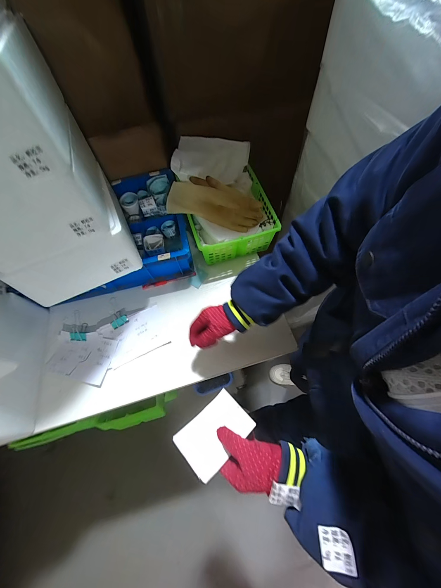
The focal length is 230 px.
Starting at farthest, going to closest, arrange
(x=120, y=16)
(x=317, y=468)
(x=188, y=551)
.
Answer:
(x=188, y=551) > (x=120, y=16) > (x=317, y=468)

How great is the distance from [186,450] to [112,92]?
2.409 feet

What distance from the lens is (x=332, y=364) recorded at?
1.365 feet

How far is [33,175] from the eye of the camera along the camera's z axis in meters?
0.295

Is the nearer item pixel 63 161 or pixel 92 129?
pixel 63 161

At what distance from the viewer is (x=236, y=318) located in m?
0.413

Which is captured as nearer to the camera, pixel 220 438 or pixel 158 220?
pixel 220 438

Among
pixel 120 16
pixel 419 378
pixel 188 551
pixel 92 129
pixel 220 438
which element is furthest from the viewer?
pixel 188 551

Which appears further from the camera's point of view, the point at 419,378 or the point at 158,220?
the point at 158,220

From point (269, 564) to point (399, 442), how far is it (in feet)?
4.126

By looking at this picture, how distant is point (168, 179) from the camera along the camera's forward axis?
25.34 inches

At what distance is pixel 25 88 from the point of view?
0.253m

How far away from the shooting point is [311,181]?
0.608m

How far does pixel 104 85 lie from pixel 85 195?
0.347 metres

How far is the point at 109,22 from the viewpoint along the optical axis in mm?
430

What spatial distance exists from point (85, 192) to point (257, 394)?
1.125m

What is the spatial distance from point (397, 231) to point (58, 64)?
677 millimetres

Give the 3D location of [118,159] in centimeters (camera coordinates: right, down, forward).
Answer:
(-28.0, -36.8, 63.3)

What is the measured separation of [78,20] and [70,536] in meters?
1.710

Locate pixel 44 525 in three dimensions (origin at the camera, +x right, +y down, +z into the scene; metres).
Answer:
(-0.771, 1.017, 1.015)

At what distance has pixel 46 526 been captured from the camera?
101.4cm

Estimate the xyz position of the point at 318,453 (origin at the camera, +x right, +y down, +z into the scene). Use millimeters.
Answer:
(125, 202, 294)

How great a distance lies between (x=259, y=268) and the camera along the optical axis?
0.397 m
